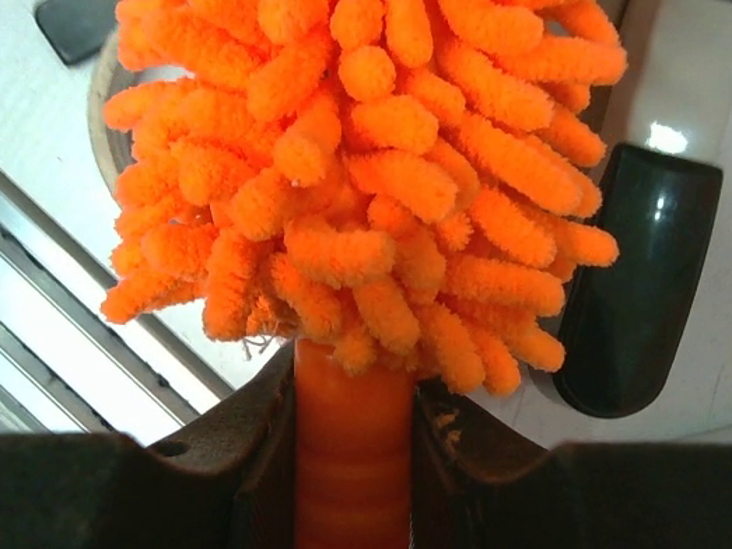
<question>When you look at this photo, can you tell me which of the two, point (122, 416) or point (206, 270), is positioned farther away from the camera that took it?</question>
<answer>That's point (122, 416).</answer>
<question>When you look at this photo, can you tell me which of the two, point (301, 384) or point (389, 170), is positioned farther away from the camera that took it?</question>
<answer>That's point (301, 384).</answer>
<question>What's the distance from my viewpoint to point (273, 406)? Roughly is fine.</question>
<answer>Roughly 10 centimeters from the viewpoint.</answer>
